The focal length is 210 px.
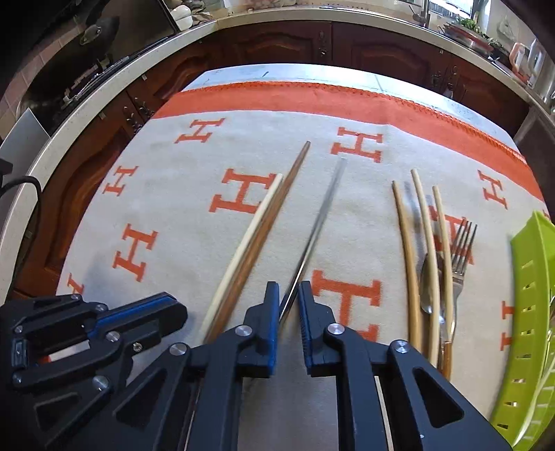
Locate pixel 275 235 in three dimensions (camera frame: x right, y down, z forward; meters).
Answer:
(-0.008, -0.001, 0.147)

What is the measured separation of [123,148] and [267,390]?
0.463m

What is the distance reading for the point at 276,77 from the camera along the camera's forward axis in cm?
26.6

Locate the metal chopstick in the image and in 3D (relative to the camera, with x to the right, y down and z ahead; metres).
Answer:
(319, 222), at (0.023, -0.011, 0.148)

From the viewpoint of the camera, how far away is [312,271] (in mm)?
134

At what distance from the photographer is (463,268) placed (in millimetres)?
122

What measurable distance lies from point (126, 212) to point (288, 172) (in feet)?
0.549

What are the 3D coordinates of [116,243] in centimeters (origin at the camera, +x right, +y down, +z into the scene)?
(-16.4, 0.5, 15.6)

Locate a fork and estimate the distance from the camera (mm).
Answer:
(461, 257), 125 mm

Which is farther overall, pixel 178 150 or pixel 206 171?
pixel 178 150

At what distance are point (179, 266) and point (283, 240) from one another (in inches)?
3.13

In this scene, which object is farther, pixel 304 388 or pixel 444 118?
pixel 444 118

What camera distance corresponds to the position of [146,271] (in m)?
0.141

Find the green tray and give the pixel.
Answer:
(531, 312)

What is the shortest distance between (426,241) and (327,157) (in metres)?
0.108

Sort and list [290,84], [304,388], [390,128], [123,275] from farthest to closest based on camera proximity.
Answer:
1. [290,84]
2. [390,128]
3. [123,275]
4. [304,388]

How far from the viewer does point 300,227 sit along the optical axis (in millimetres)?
148

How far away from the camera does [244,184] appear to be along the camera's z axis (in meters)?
0.168

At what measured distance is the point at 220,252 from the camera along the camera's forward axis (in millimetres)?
144

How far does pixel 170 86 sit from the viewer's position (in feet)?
1.191

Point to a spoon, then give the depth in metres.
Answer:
(427, 288), 0.116 metres
